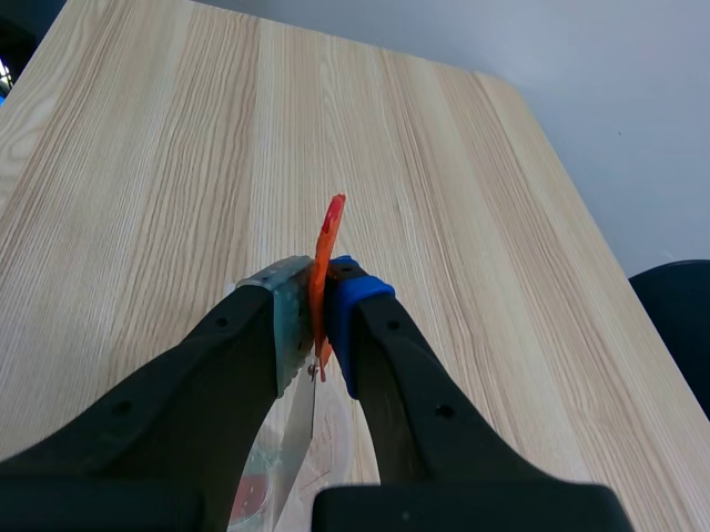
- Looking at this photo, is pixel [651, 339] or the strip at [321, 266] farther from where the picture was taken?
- pixel [651, 339]
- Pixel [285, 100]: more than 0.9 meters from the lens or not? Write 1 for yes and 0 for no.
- 0
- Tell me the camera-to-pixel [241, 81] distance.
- 0.469 meters
